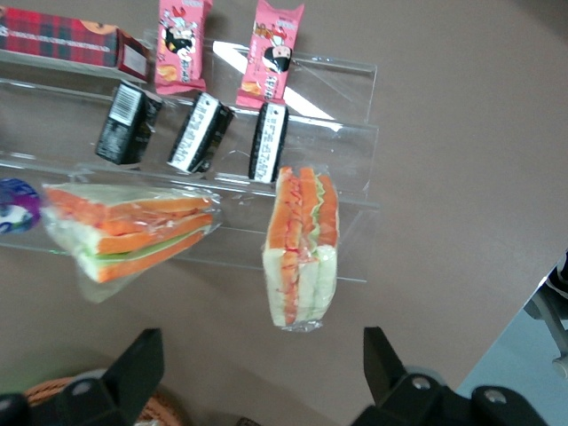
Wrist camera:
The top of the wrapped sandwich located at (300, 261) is 0.254 m above the work surface.
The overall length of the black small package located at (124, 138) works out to 0.073 m.
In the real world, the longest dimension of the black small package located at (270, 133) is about 0.072 m.
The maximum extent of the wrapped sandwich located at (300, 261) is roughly 0.148 m.
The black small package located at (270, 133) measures 0.028 m across.
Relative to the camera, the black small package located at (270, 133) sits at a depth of 0.315 m.
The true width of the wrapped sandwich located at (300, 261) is 0.046 m.
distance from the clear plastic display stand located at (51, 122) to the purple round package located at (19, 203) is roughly 0.207 m
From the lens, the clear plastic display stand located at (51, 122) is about 0.443 m away.
